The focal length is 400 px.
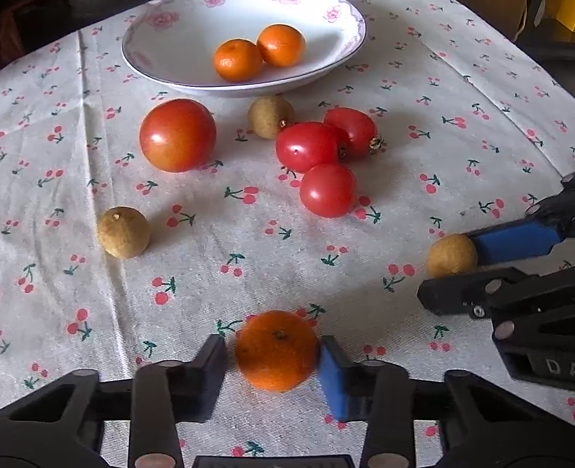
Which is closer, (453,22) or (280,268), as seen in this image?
(280,268)

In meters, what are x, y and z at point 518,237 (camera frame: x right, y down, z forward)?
(0.103, 0.000, 0.156)

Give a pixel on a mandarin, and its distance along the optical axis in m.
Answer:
[275,350], 0.137 m

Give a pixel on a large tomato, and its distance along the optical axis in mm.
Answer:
(177, 135), 198 mm

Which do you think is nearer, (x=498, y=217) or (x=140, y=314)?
(x=140, y=314)

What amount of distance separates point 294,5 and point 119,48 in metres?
0.17

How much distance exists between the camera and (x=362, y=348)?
0.17 metres

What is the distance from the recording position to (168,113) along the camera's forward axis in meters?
0.20

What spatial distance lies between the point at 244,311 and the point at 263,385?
0.149 feet

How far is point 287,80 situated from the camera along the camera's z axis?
0.723 ft

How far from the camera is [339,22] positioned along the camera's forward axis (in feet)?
0.95

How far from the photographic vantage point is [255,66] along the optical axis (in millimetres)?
255

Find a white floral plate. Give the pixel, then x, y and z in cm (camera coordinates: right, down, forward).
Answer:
(349, 36), at (4.8, -15.1, 27.4)

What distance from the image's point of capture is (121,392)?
0.09m

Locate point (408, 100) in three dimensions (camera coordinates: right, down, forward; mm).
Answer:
(88, -98, 268)

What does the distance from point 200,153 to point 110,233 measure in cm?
6.6

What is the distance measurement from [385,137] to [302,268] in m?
0.11

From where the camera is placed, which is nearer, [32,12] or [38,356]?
[38,356]

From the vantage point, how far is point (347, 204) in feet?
0.65

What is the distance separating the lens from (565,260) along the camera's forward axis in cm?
19.6
